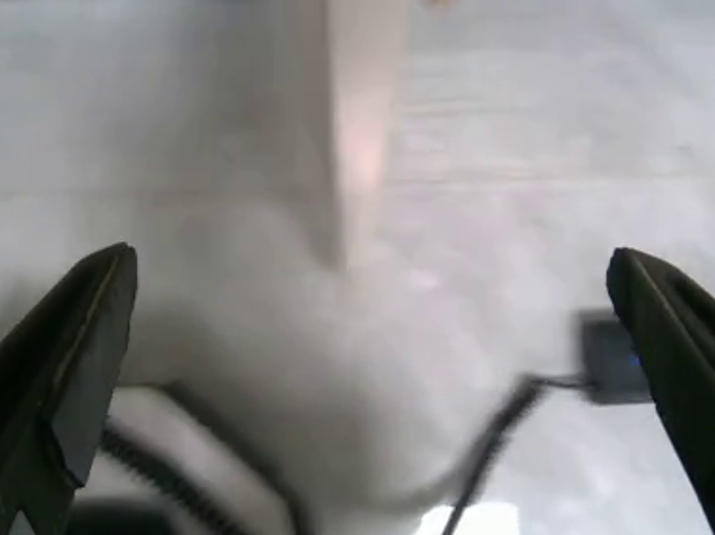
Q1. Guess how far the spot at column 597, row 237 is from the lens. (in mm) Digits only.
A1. 734

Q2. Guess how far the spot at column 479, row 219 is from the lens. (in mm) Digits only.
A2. 739

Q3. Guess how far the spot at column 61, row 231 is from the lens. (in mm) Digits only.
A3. 744

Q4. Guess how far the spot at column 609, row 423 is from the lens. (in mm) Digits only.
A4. 694

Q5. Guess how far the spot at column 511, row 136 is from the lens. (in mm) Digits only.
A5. 757

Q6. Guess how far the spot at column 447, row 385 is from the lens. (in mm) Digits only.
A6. 704

